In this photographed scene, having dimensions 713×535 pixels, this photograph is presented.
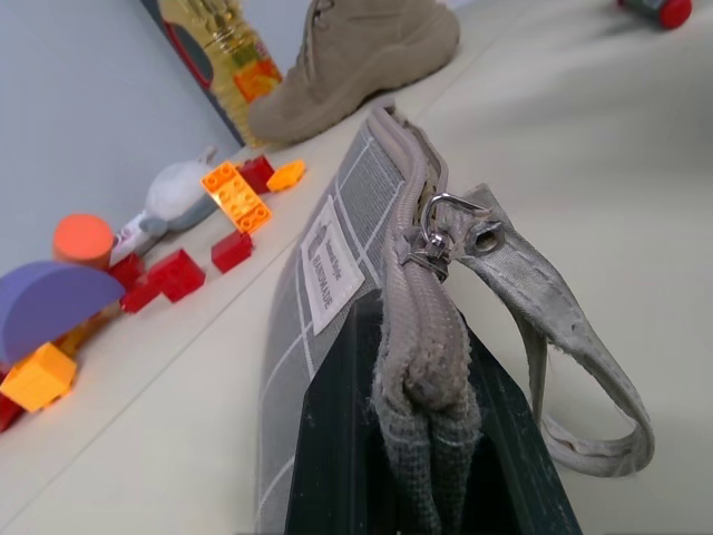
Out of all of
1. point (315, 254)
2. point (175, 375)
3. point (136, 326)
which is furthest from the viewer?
point (136, 326)

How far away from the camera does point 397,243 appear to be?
0.277 feet

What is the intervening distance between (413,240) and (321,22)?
0.458 meters

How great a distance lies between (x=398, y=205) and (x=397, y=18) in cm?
42.9

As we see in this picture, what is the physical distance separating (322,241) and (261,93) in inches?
19.84

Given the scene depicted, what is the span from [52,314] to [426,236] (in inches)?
14.06

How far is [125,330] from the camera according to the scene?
36.1 centimetres

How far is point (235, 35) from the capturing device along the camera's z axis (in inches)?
22.16

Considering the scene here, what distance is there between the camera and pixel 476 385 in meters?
0.067

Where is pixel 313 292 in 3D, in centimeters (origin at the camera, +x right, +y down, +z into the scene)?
(-1.4, 0.7, 14.3)

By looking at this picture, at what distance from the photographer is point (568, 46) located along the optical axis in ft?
1.118

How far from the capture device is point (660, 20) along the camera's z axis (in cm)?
28.4

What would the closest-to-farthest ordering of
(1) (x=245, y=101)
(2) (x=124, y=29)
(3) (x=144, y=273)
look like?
1. (3) (x=144, y=273)
2. (1) (x=245, y=101)
3. (2) (x=124, y=29)

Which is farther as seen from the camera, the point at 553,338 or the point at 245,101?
the point at 245,101

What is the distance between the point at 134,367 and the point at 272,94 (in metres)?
0.362

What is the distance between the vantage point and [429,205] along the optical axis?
0.262 ft

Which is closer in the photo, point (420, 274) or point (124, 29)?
point (420, 274)

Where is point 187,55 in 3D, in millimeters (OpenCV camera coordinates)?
(-226, -289, 587)

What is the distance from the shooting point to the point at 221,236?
1.376ft

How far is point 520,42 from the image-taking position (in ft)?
1.347

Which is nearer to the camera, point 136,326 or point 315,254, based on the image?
point 315,254

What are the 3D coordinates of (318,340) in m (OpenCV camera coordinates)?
(-0.011, 0.020, 0.127)

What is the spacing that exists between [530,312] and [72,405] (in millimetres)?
334
